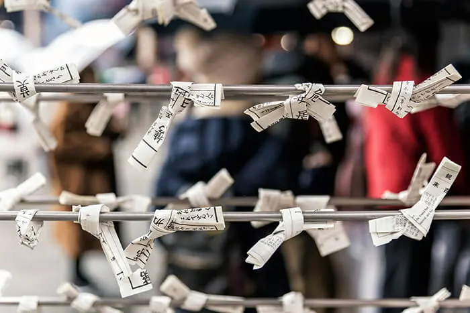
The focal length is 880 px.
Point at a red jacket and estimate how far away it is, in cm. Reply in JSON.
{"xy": [407, 141], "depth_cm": 465.6}
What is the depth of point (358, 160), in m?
5.862
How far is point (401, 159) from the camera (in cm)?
469.8
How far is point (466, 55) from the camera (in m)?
4.605
